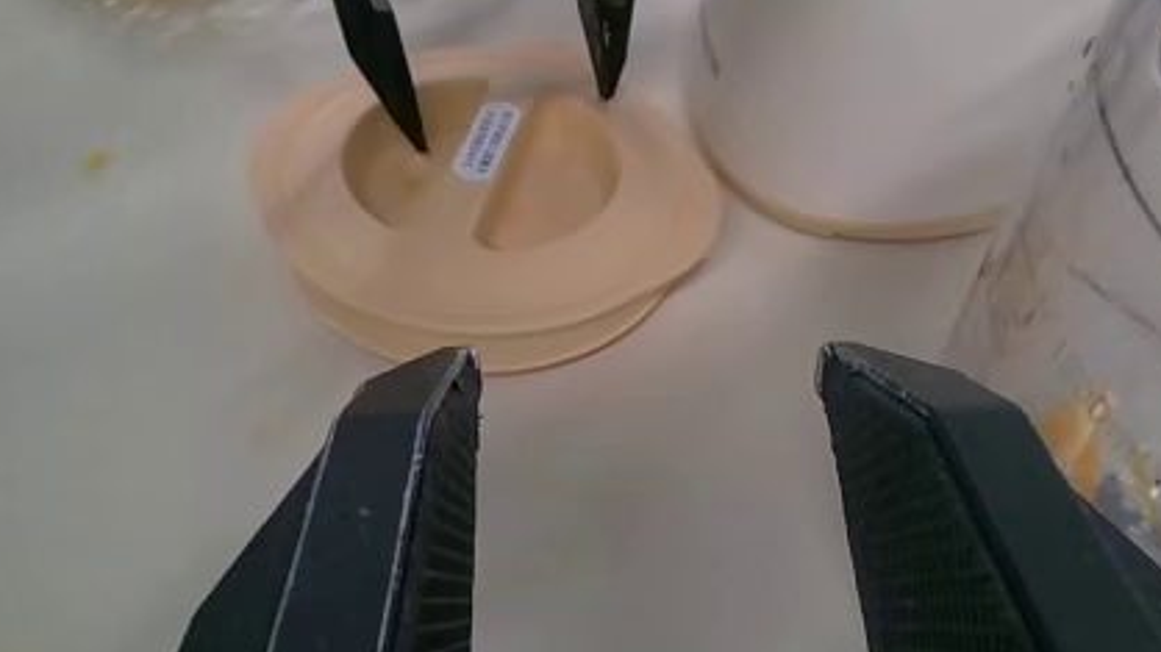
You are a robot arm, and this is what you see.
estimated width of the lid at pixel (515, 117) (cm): 13
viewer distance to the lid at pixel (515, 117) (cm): 33
